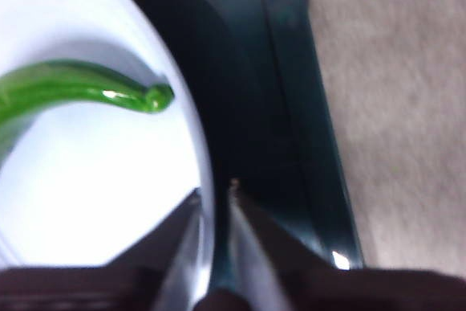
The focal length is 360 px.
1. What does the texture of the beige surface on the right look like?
Mottled and speckled
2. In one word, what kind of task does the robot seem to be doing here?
Manipulation
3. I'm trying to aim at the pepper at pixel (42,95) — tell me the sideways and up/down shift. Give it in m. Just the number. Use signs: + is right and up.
[-0.070, 0.031]
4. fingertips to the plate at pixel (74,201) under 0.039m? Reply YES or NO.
NO
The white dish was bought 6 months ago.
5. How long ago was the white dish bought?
6 months ago
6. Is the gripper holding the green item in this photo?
No, the green item is lying in the white dish, away from the gripper's fingers.
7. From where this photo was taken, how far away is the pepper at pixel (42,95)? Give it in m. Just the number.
0.145
